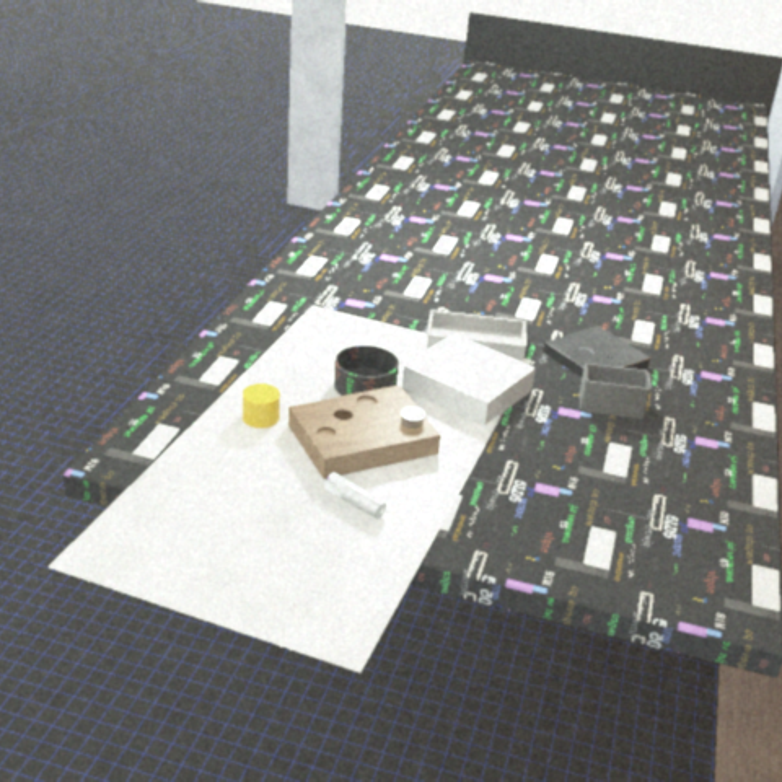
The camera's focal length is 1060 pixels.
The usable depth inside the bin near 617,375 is 0.037 m.
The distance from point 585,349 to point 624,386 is 0.132 m.
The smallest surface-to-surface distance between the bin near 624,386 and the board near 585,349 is 0.016 m.
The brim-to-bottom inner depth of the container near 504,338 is 0.019 m.
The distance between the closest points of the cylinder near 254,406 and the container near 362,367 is 0.078 m.
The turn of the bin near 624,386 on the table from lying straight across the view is 7°.
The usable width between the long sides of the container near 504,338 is 0.060 m.
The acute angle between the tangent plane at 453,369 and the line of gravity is 90°.
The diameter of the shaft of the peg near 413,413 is 0.024 m.
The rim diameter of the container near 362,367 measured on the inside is 0.068 m.
